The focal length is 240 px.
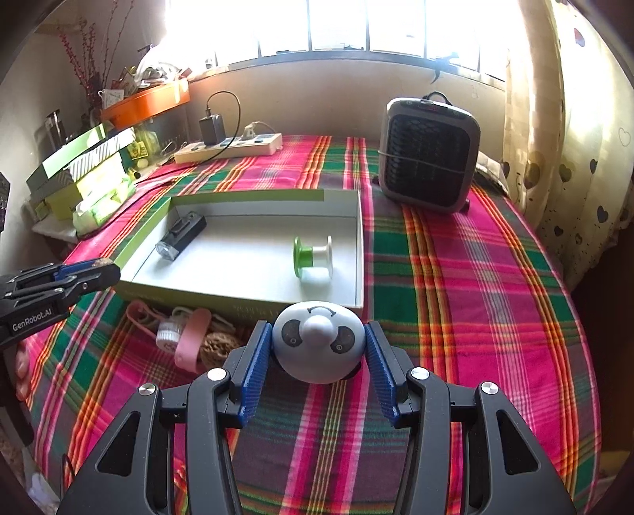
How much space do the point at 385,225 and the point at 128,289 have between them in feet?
0.895

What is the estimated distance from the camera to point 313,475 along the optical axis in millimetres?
104

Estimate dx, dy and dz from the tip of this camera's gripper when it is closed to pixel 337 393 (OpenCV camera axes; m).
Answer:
(0.013, 0.046, 0.012)

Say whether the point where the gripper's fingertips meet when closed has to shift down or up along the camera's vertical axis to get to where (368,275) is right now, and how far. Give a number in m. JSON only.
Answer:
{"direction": "up", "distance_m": 0.028}

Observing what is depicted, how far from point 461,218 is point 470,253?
0.069 meters

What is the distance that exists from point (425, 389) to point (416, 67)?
62.1 centimetres

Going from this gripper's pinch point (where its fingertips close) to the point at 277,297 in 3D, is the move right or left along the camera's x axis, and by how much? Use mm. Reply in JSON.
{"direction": "left", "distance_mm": 32}

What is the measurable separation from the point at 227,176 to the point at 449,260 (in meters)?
0.353

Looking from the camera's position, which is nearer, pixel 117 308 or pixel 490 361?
pixel 490 361

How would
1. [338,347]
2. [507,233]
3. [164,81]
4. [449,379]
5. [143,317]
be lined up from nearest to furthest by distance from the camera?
[338,347], [449,379], [143,317], [507,233], [164,81]

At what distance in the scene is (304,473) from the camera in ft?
0.343

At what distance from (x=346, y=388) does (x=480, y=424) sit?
103mm

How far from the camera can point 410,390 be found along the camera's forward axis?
7.2cm

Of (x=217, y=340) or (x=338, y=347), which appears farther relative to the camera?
(x=217, y=340)

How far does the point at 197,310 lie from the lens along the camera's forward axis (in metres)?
0.164

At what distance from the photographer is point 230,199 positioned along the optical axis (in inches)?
10.52

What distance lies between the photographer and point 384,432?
120 mm

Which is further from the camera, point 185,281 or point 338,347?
point 185,281

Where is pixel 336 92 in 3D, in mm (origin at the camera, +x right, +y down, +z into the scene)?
(52, -421, 481)

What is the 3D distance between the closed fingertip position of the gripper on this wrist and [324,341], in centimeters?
2.7

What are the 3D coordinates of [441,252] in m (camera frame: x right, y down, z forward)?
(0.130, -0.014, 0.227)

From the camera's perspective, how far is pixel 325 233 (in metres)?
0.250

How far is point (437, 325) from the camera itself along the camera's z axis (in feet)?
0.559

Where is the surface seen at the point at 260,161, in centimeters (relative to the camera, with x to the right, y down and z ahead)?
(-9.9, -19.1, 41.1)

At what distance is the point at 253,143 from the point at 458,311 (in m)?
0.445

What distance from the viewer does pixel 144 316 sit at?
0.567ft

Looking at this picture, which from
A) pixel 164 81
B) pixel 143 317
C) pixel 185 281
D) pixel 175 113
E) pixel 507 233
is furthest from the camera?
pixel 175 113
